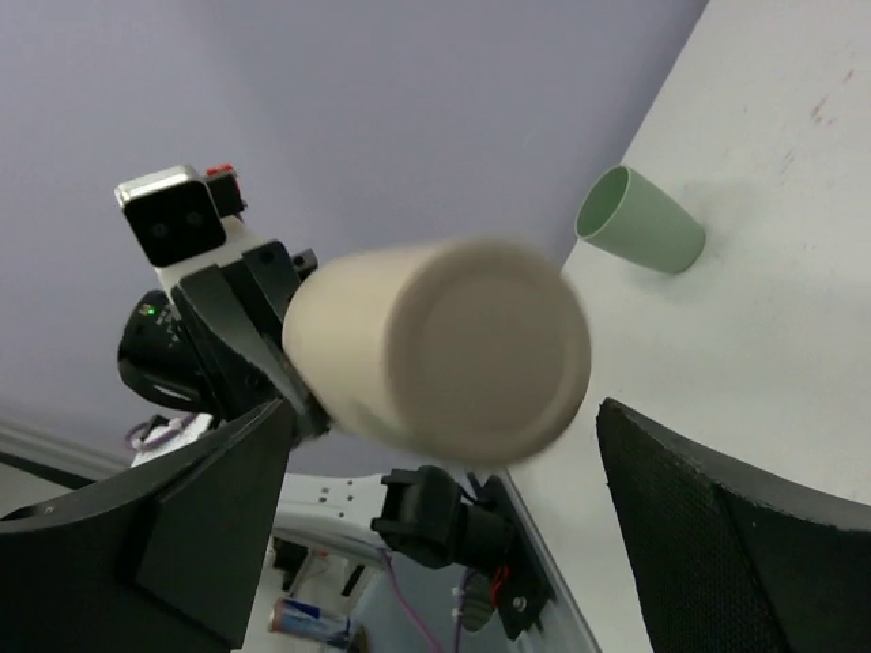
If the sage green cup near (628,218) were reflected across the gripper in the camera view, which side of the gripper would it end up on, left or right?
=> left
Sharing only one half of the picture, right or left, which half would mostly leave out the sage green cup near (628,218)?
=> left
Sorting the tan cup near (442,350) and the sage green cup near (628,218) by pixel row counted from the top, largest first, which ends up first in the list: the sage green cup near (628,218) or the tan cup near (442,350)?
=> the tan cup
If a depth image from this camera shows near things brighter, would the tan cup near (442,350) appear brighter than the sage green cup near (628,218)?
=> yes
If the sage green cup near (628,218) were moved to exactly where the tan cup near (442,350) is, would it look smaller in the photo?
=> no
